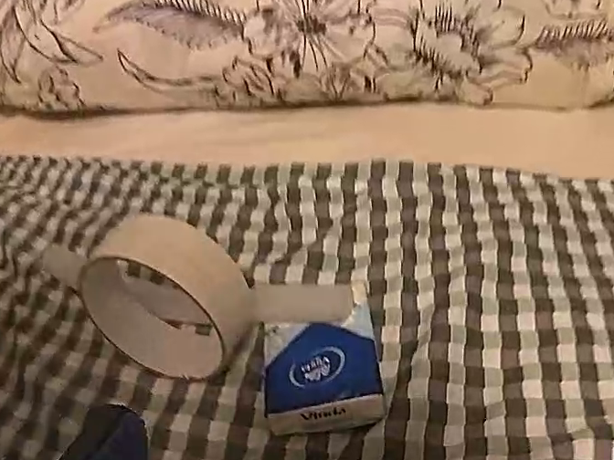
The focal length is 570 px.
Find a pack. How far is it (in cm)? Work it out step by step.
Location: (325, 381)
Edge pixels: (261, 379), (380, 363)
Size in the image = sqrt((380 - 261)^2 + (379 - 363)^2) = 120 px
Physical size: about 5.4 cm
Depth = focal length * physical size / size in the image = 570 * 5.4 / 120 = 25.6 cm
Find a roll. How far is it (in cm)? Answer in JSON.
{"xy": [166, 308], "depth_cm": 29.6}
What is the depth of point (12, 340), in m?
0.27
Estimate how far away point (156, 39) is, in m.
0.42
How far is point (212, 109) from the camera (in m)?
0.47
